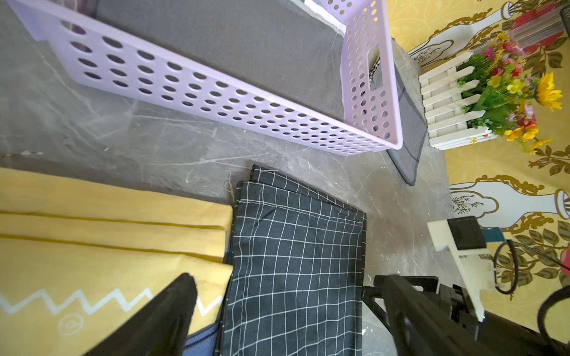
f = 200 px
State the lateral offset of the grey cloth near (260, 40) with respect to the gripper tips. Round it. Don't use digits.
Left: three centimetres
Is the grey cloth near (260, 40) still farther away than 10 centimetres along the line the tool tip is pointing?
Yes
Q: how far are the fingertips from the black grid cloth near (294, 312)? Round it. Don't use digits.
Fifteen centimetres
